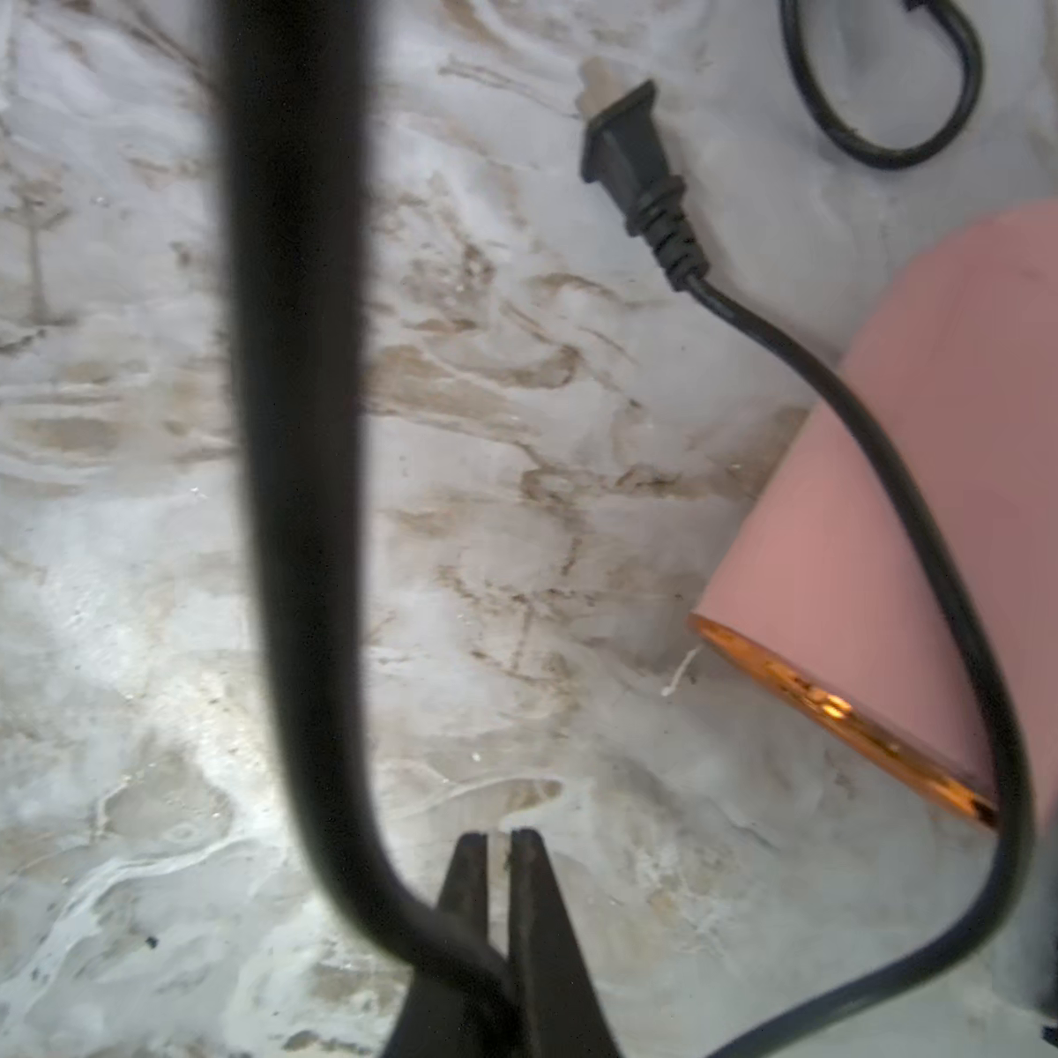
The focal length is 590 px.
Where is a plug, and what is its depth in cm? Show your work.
Position in the image: (627, 163)
Opposite edges: (595, 58), (659, 263)
Span in pixels = sqrt((659 - 595)**2 + (263 - 58)**2) = 215 px
Actual span ~ 5.9 cm
Depth = focal length * actual span / span in pixels = 590 * 5.9 / 215 = 16.2 cm
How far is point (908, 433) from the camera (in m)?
0.120
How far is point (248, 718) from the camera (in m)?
0.168
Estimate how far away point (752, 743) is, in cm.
17.7
